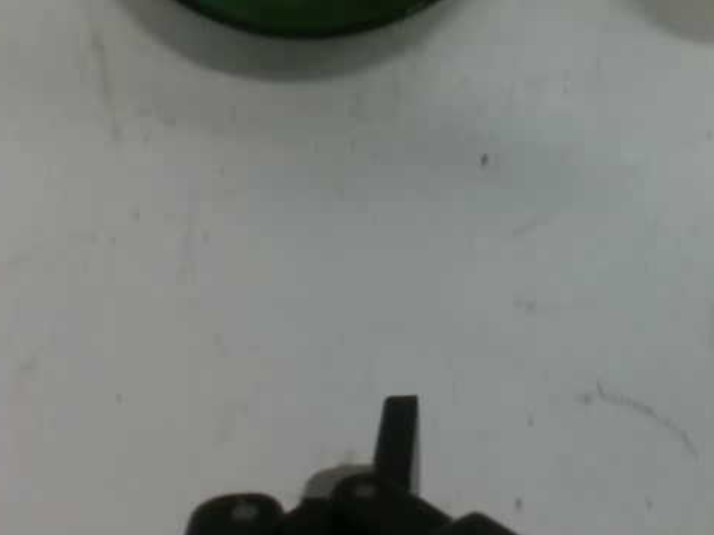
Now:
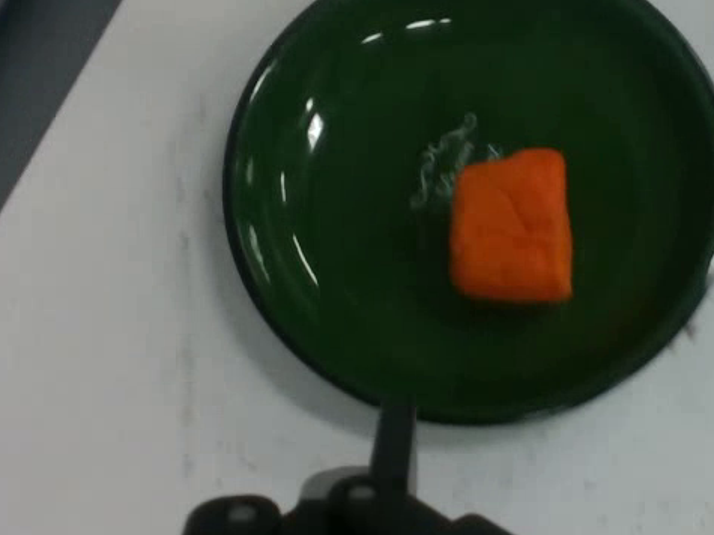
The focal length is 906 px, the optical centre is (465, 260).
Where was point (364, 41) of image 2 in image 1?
out of view
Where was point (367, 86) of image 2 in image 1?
out of view
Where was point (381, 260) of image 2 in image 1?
out of view
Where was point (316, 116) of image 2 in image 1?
out of view
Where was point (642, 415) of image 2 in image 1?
[503, 13]
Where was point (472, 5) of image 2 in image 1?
out of view
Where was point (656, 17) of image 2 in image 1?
out of view
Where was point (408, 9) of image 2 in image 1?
out of view
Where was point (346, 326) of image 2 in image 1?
out of view
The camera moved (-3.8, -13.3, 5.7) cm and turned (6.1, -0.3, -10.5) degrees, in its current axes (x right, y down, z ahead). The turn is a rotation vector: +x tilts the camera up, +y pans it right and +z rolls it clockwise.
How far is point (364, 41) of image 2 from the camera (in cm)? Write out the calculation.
In image 1: out of view, so can't triangulate
Depth ~ 43.9 cm
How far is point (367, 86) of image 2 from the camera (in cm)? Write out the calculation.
In image 1: out of view, so can't triangulate
Depth ~ 43.9 cm
